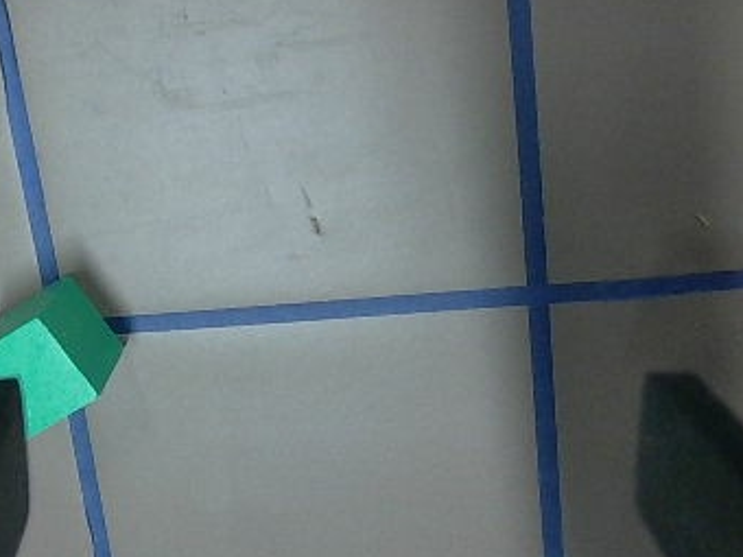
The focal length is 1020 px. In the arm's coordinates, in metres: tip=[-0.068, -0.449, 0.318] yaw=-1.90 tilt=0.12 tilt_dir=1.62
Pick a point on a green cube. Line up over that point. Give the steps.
Green cube: pixel (49, 352)
Spot straight below the gripper: (374, 55)
Gap right in the image ≈ -0.146 m
Gap up in the image ≈ -0.130 m
Image right, in the arm's axes = (cos(yaw), sin(yaw)) = (cos(-1.90), sin(-1.90)) = (-0.323, -0.946)
Image up, in the arm's axes = (-sin(yaw), cos(yaw)) = (0.946, -0.323)
Move = gap right × image right + gap up × image up = -0.146 × (-0.323, -0.946) + (-0.130) × (0.946, -0.323) = (-0.076, 0.180) m
Target = tip + move = (-0.068, -0.449) + (-0.076, 0.180) = (-0.144, -0.269) m
Distance to move = √((-0.076)² + 0.180²) = 0.195 m
Lined up before moving (within 0.02 m)? 0.195 ≥ 0.02, so no
